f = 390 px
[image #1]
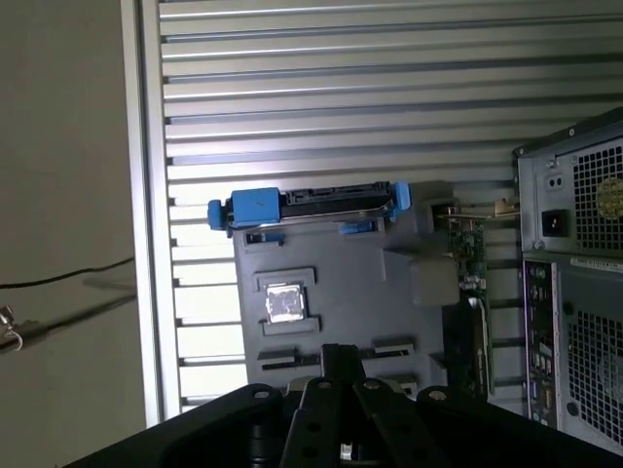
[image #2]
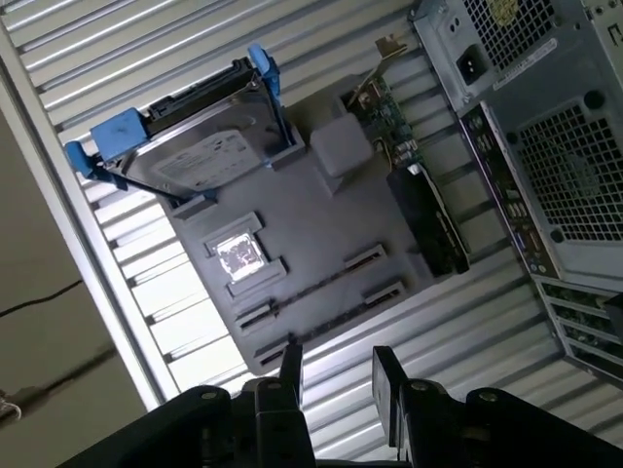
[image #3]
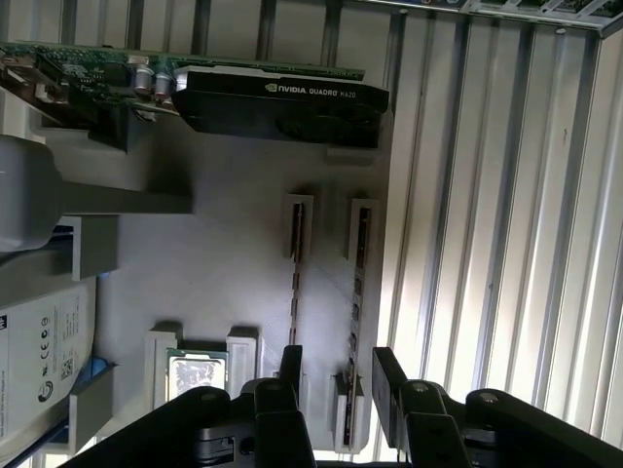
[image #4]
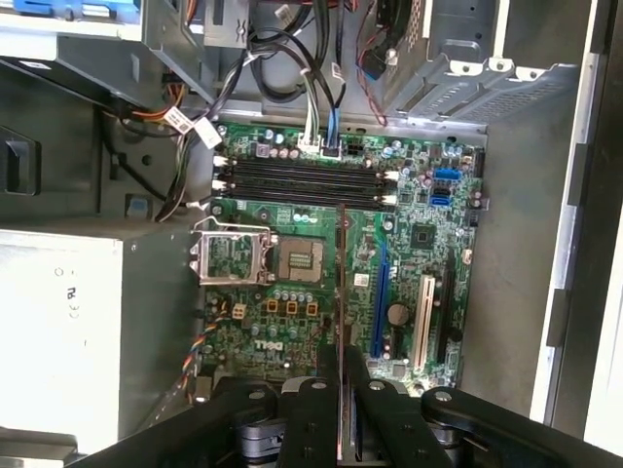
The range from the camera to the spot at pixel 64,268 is 21.5 cm.
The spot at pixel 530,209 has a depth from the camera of 27.4 cm.
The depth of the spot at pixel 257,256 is 35.1 cm.
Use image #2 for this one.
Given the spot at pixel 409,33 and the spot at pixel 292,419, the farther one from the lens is the spot at pixel 409,33.
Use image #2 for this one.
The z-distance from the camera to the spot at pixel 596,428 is 36.3 cm.
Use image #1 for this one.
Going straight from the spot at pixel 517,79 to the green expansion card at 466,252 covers 19.2 cm.
